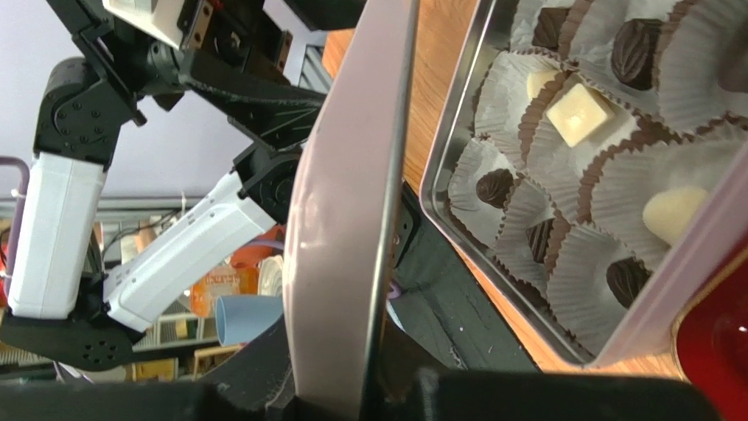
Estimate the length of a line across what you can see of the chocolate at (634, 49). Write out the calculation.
Actual size ≈ 3.4 cm
Opposite edges: (629, 86), (639, 19)
Apparent size = √((639 − 629)² + (86 − 19)²) = 68 px
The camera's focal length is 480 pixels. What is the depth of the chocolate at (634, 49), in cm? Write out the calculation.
Depth = focal length × actual size ÷ apparent size = 480 × 3.4 ÷ 68 = 24.0 cm
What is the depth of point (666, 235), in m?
0.231
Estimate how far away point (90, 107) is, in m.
0.359
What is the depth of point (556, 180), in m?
0.284
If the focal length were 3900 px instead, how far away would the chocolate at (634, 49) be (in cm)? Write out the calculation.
Depth = focal length × actual size ÷ apparent size = 3900 × 3.4 ÷ 68 = 195.0 cm
